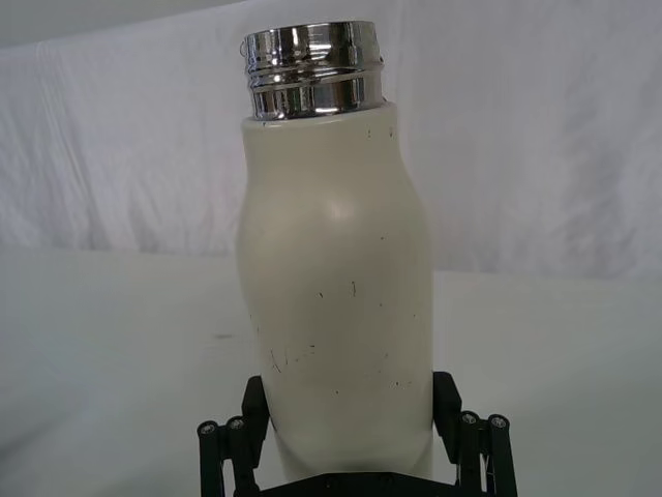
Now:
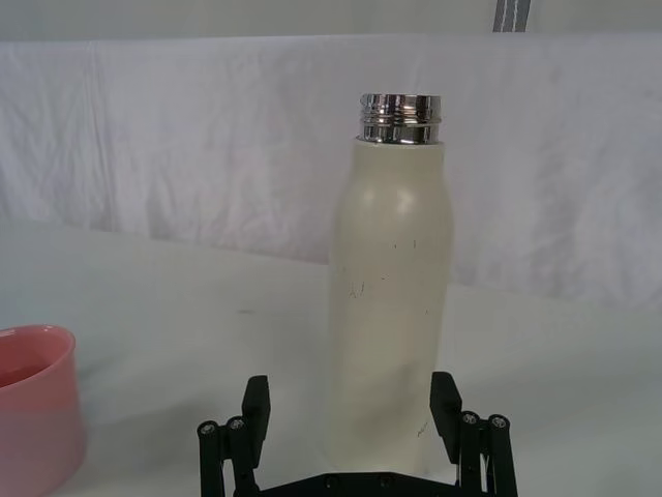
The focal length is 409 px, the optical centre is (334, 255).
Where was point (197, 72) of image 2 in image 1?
[156, 61]
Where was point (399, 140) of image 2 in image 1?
[313, 109]
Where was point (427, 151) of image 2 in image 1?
[362, 122]
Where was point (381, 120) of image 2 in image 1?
[276, 79]
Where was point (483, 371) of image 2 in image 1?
[515, 392]
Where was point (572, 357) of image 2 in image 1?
[631, 362]
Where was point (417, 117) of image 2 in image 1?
[335, 63]
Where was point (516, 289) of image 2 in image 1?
[550, 269]
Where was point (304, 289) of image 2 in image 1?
hidden
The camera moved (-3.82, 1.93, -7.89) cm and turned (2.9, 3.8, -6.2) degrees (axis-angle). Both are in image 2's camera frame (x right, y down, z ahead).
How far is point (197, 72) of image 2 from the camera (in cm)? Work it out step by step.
In image 1: (156, 61)
Lens distortion: small
Without the rotation = (156, 61) rotated by (-2.9, -3.8, 6.2) degrees = (149, 61)
Disparity in x = 149 - 197 = -48 px
Pixels from centre = 149 - 334 = -185 px
Depth = (focal length * move right - pixels from centre * move ahead) / disparity = (409 * (-3.82) - (-185) * (-7.89)) / (-48) = (-1562.38 - 1459.65) / (-48) = -3022.03 / (-48) = 63.0 cm
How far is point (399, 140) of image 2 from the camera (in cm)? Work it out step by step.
In image 1: (313, 109)
Lens distortion: small
Without the rotation = (313, 109) rotated by (-2.9, -3.8, 6.2) degrees = (301, 129)
Disparity in x = 301 - 399 = -98 px
Pixels from centre = 301 - 334 = -33 px
Depth = (focal length * move right - pixels from centre * move ahead) / disparity = (409 * (-3.82) - (-33) * (-7.89)) / (-98) = (-1562.38 - 260.37) / (-98) = -1822.75 / (-98) = 18.6 cm
